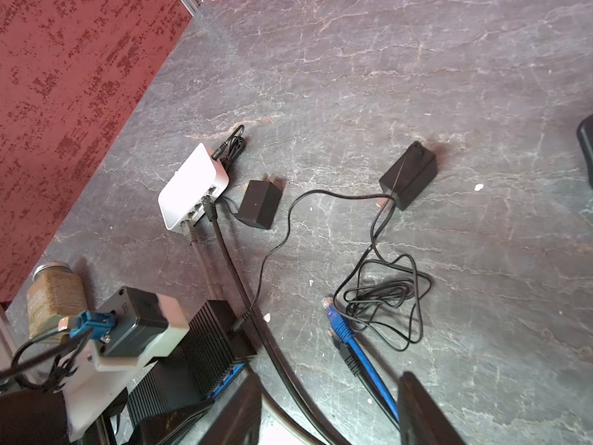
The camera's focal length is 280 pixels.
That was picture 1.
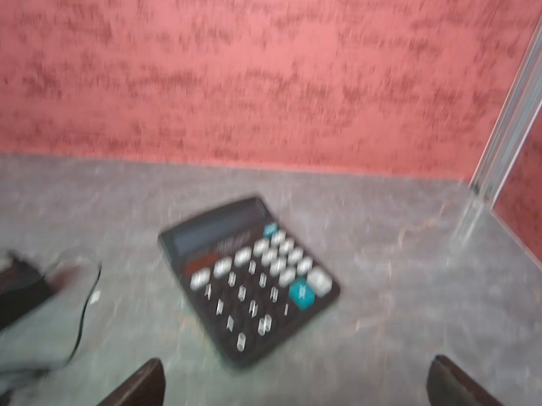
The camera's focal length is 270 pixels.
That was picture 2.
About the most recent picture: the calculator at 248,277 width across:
0.117 m.
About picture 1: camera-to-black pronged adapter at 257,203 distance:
0.319 m.
